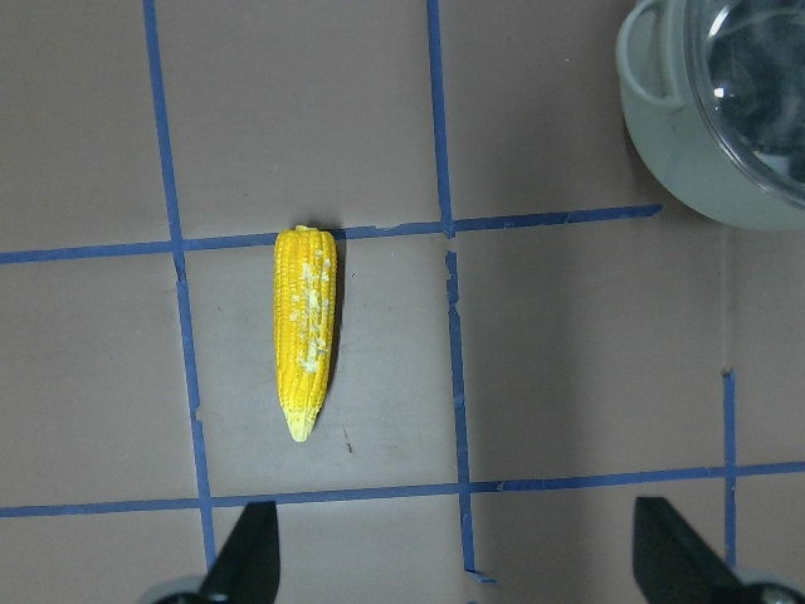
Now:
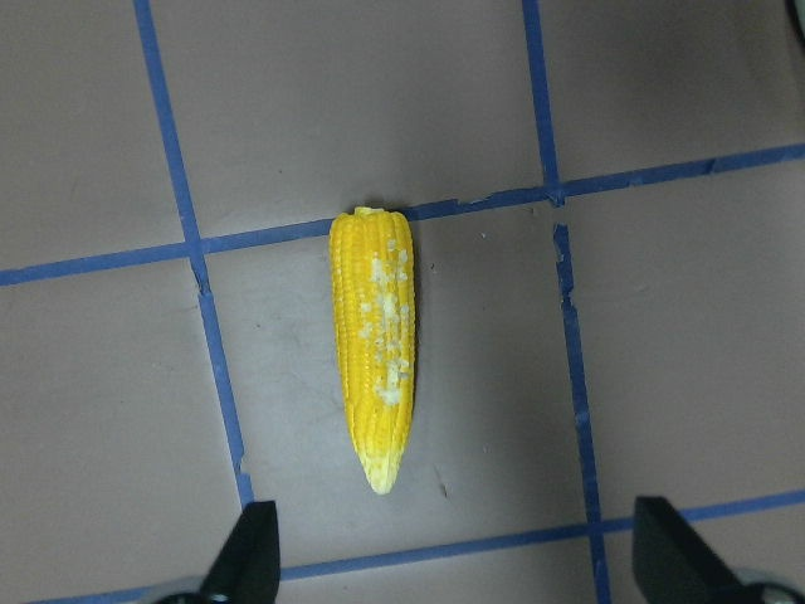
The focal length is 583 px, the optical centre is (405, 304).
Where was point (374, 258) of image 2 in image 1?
[304, 262]
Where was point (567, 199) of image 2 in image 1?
[457, 233]
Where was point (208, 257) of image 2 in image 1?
[186, 253]
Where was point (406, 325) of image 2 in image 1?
[326, 314]
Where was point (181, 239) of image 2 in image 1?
[168, 238]
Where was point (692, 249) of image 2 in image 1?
[549, 278]
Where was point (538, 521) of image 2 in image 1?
[422, 480]
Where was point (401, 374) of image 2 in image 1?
[319, 351]
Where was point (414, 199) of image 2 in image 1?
[343, 223]
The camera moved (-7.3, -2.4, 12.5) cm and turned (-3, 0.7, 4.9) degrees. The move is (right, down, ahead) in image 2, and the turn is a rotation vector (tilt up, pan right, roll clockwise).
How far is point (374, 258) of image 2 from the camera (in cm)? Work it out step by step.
Match in image 1: (304, 262)
Lens distortion: small
With the camera's turn undone = (304, 262) rotated by (3, -0.7, -4.9) degrees = (292, 240)
Shift in x = 292 - 374 = -82 px
Pixels from centre = 292 - 405 = -113 px
Depth = (focal length * move right - pixels from centre * move ahead) / shift = (583 * (-7.3) - (-113) * 12.5) / (-82) = (-4255.9 - (-1412.5)) / (-82) = -2843.4 / (-82) = 34.7 cm
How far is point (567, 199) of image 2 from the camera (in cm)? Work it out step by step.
Match in image 1: (457, 233)
Lens distortion: small
With the camera's turn undone = (457, 233) rotated by (3, -0.7, -4.9) degrees = (443, 198)
Shift in x = 443 - 567 = -124 px
Pixels from centre = 443 - 405 = 38 px
Depth = (focal length * move right - pixels from centre * move ahead) / shift = (583 * (-7.3) - 38 * 12.5) / (-124) = (-4255.9 - 475) / (-124) = -4730.9 / (-124) = 38.2 cm
